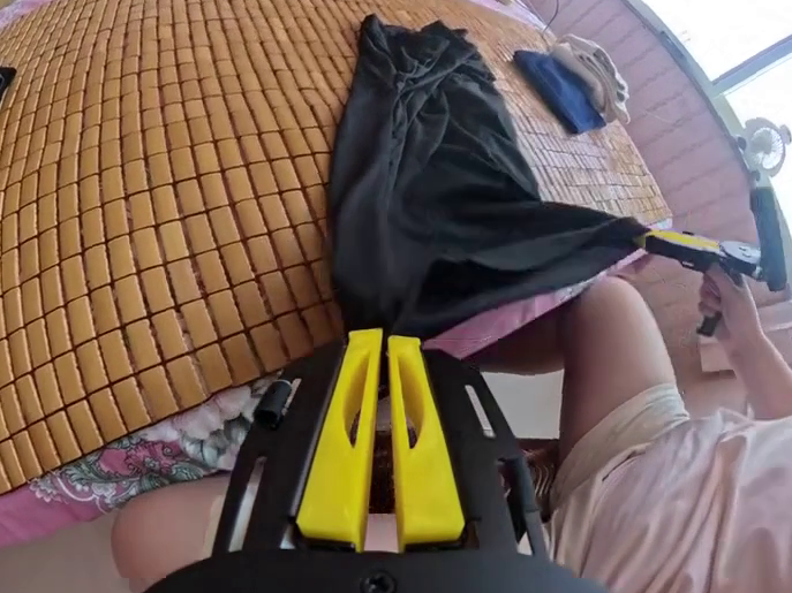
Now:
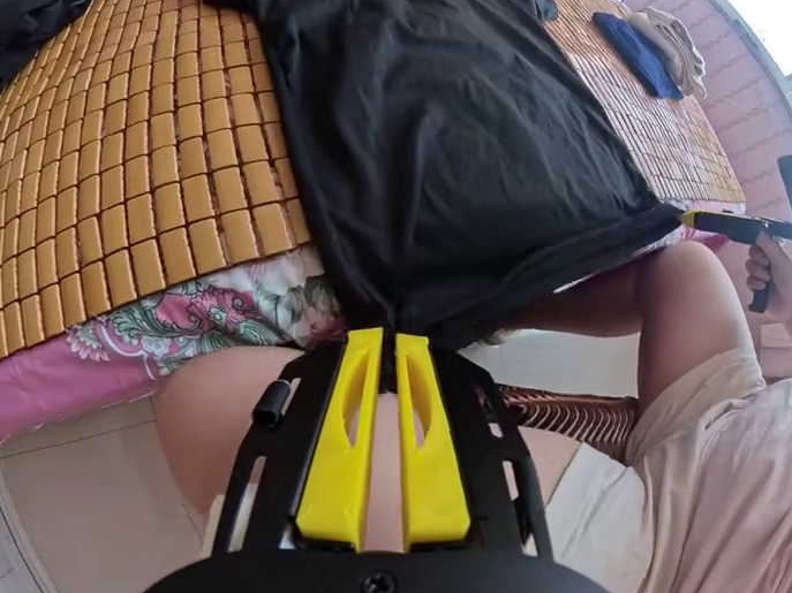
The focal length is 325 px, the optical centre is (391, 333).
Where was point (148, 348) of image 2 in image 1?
[98, 492]
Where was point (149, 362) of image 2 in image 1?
[100, 502]
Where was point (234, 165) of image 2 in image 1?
[141, 315]
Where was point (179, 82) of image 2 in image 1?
[82, 211]
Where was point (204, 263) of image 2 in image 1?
[139, 419]
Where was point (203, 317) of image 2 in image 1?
[139, 465]
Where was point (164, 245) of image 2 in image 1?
[93, 405]
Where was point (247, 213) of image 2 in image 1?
[160, 368]
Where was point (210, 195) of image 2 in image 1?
[124, 350]
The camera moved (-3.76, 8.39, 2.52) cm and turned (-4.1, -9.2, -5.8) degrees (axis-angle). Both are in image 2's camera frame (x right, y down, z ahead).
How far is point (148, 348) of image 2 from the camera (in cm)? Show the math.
Same point in image 1: (98, 492)
Lens distortion: too large to triangulate
Estimated depth ~ 20.9 cm
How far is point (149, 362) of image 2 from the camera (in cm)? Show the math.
Same point in image 1: (100, 502)
Lens distortion: too large to triangulate
Estimated depth ~ 21.2 cm
